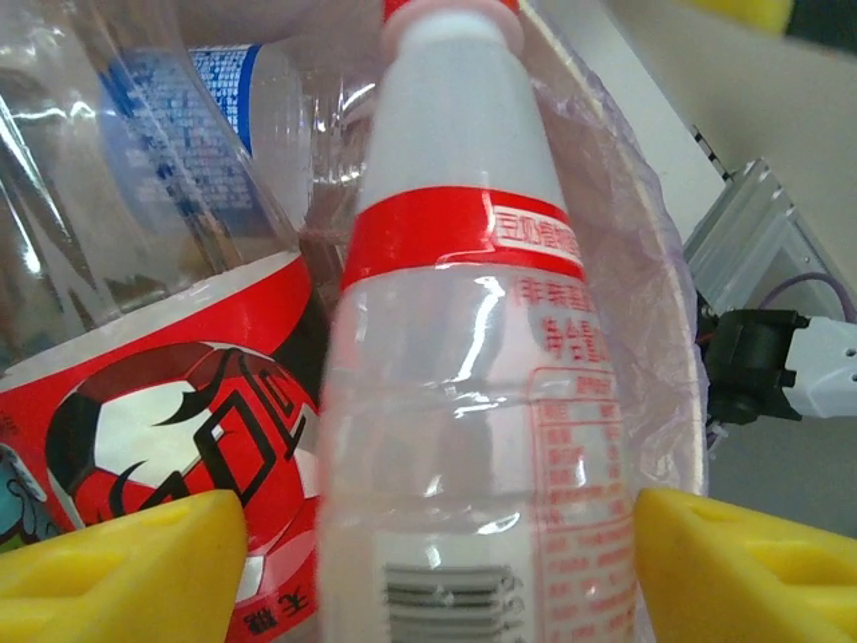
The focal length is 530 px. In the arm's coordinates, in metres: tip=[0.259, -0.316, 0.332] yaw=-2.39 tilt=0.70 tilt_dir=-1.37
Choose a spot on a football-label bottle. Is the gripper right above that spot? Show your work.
Football-label bottle: at (161, 430)
Where the gripper would land: (438, 516)
Gap right in the image: about -0.046 m
Gap up in the image: about 0.015 m
Image right, in the arm's axes = (cos(yaw), sin(yaw)) = (cos(-2.39), sin(-2.39)) = (-0.731, -0.683)
Image up, in the arm's axes = (-sin(yaw), cos(yaw)) = (0.683, -0.731)
Move = gap right * image right + gap up * image up = -0.046 * (-0.731, -0.683) + 0.015 * (0.683, -0.731) = (0.044, 0.020) m
New position = tip + move = (0.259, -0.316) + (0.044, 0.020) = (0.303, -0.296) m
Length of the move = sqrt(0.044^2 + 0.020^2) = 0.048 m
Lined up (within 0.02 m)? 0.048 >= 0.02, so no
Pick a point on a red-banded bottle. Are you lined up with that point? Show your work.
Red-banded bottle: at (468, 347)
Where the gripper would land: (438, 516)
Gap right in the image: about -0.004 m
Gap up in the image: about 0.028 m
Image right, in the arm's axes = (cos(yaw), sin(yaw)) = (cos(-2.39), sin(-2.39)) = (-0.731, -0.683)
Image up, in the arm's axes = (-sin(yaw), cos(yaw)) = (0.683, -0.731)
Move = gap right * image right + gap up * image up = -0.004 * (-0.731, -0.683) + 0.028 * (0.683, -0.731) = (0.022, -0.018) m
New position = tip + move = (0.259, -0.316) + (0.022, -0.018) = (0.281, -0.334) m
Length of the move = sqrt(0.022^2 + (-0.018)^2) = 0.028 m
Lined up (within 0.02 m)? 0.028 >= 0.02, so no
